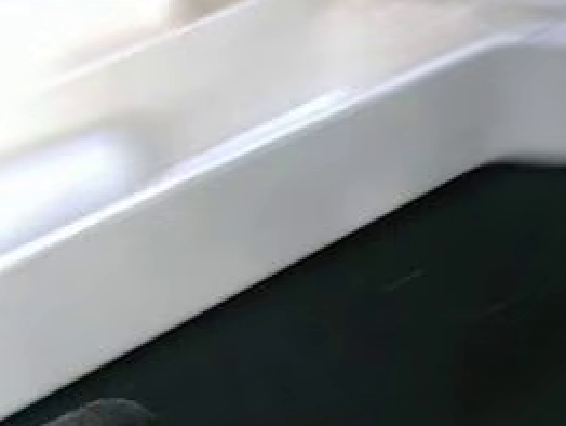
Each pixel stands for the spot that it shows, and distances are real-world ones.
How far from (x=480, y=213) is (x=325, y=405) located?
6.6 centimetres

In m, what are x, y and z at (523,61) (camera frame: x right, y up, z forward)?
(0.055, 0.035, 0.203)

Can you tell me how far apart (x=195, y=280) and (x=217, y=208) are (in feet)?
0.052

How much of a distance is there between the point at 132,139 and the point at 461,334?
7.7 cm

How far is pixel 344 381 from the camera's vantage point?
0.569ft

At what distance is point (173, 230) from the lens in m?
0.184

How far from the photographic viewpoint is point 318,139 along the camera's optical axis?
0.640ft

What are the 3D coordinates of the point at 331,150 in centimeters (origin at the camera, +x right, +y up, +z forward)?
(1.1, 1.3, 19.7)

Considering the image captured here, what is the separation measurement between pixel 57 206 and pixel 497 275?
93 millimetres

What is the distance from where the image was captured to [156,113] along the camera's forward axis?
7.28 inches

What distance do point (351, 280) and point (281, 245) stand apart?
0.68 inches

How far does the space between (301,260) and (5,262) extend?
64 millimetres

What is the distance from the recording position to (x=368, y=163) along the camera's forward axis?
0.664 feet

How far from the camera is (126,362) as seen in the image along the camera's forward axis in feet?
0.614

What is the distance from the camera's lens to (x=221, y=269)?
191mm

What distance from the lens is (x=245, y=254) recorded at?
0.193 meters

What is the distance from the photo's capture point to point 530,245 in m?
0.197

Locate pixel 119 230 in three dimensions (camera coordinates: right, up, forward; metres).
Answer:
(-0.032, -0.004, 0.179)
